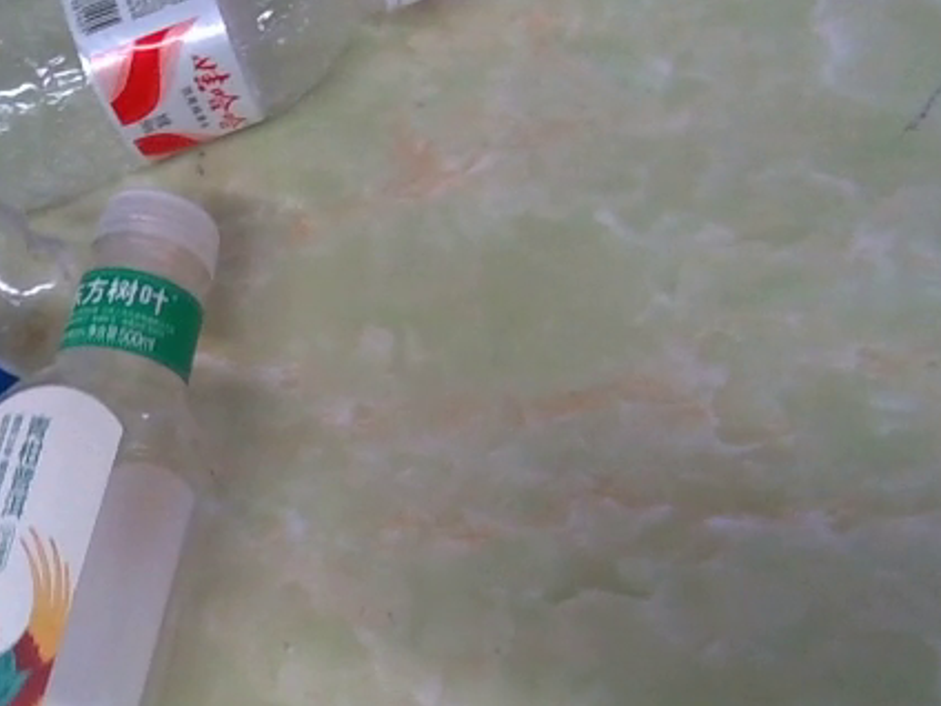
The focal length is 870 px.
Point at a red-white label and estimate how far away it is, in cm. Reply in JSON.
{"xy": [145, 18], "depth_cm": 27.9}
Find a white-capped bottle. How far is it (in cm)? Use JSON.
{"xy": [45, 622], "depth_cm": 21.9}
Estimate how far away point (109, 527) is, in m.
0.233
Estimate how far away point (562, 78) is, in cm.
30.8
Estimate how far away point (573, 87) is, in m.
0.306
